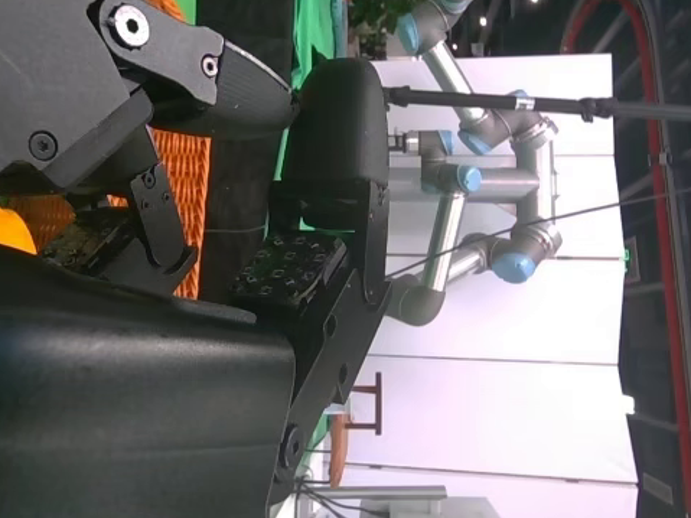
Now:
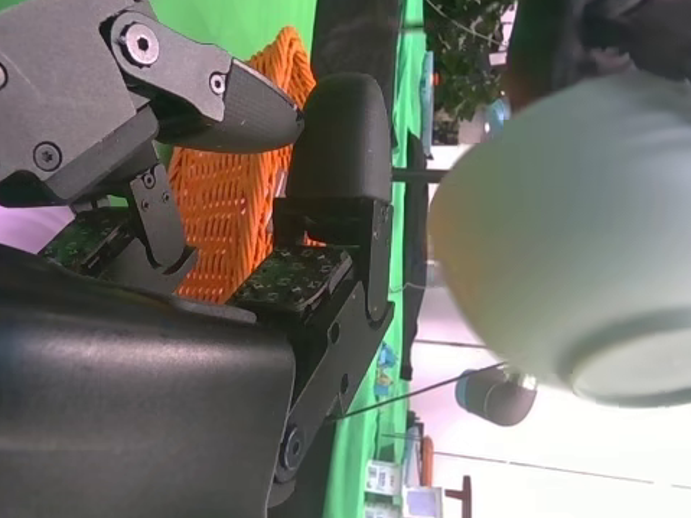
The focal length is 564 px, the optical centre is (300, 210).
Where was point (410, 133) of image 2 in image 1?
[316, 52]
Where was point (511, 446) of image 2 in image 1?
[422, 342]
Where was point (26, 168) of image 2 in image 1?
on the gripper
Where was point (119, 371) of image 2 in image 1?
on the gripper
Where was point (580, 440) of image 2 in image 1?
[483, 333]
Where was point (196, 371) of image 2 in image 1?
on the gripper
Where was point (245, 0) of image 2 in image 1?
out of view
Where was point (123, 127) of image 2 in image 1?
on the gripper
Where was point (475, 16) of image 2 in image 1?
out of view
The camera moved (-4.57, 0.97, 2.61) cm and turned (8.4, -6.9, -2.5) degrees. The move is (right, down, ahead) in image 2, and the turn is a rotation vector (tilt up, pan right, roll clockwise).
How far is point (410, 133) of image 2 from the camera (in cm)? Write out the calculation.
Match in image 1: (316, 52)
Lens distortion: small
Corrected for the turn = (316, 52) rotated by (-8.4, 6.9, 2.5) degrees = (388, 139)
Parallax in x = 388 - 410 = -22 px
Pixels from centre = 388 - 300 = 88 px
Depth = (focal length * move right - pixels from centre * move ahead) / parallax = (564 * (-4.57) - 88 * 2.61) / (-22) = (-2577.48 - 229.68) / (-22) = -2807.16 / (-22) = 127.6 cm
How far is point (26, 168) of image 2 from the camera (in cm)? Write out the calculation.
Match in image 1: it moves with the camera, so can't triangulate
Estimated depth ~ 7.6 cm
